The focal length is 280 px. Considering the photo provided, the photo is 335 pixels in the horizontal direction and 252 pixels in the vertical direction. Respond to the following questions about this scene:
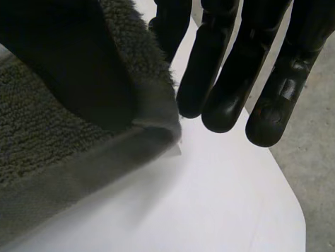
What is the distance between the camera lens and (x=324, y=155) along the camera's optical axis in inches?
19.27

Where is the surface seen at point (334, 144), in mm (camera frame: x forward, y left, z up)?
(478, -295, -33)

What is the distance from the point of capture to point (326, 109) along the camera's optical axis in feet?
1.546

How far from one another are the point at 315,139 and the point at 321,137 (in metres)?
0.011

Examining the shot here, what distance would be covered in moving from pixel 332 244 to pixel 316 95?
297 mm

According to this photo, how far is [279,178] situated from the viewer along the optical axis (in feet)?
1.606

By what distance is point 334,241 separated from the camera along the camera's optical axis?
1.696 ft

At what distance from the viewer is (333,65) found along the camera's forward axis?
452 mm

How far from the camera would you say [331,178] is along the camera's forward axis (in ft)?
1.619

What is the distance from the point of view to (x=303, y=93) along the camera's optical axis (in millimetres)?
482

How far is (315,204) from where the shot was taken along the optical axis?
1.695ft

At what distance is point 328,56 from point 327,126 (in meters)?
0.119

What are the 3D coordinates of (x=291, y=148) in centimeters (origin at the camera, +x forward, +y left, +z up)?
(51.3, -23.4, -4.3)
